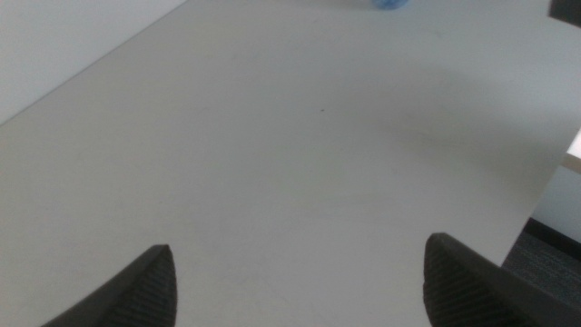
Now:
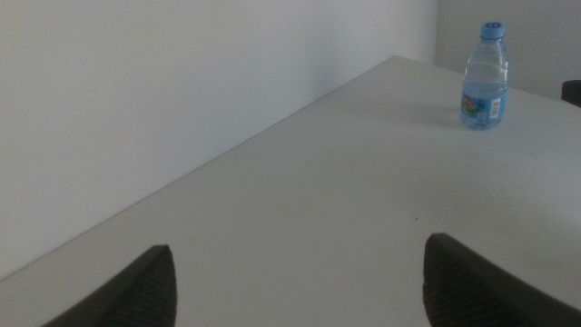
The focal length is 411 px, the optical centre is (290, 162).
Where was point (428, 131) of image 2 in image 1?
[337, 15]
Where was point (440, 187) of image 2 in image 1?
[349, 75]
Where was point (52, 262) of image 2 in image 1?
out of view
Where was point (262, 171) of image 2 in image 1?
[158, 70]
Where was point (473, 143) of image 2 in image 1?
[382, 26]
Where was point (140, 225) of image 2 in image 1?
[18, 143]
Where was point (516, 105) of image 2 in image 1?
out of view
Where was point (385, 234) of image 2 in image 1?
[294, 129]
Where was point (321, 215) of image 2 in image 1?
[227, 115]
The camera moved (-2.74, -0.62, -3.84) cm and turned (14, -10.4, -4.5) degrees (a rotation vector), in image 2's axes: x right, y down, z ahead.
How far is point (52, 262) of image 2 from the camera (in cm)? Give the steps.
Same point in image 1: out of view, so can't triangulate
Estimated depth ≈ 61.6 cm
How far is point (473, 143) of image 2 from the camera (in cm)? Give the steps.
Same point in image 1: (382, 26)
Lens distortion: small
Corrected for the turn = (382, 26) rotated by (-14, 10.4, 4.5) degrees = (465, 137)
Parallax in x = 465 − 473 = -8 px, too small to triangulate
Estimated depth ≈ 64.3 cm
